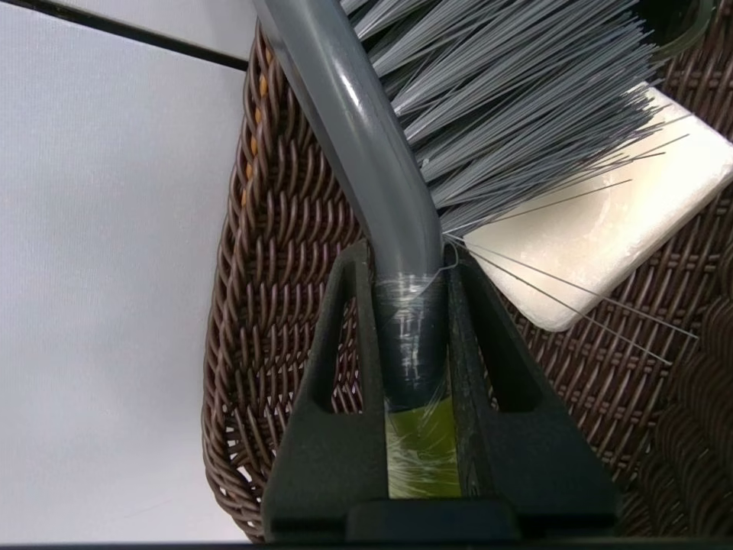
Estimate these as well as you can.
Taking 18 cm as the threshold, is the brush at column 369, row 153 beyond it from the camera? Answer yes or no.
no
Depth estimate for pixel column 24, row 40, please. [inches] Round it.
5
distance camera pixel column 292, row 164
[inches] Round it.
7
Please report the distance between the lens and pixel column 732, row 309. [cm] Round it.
16
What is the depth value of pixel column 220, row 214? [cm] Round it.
20
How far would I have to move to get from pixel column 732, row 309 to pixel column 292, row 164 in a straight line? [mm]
160
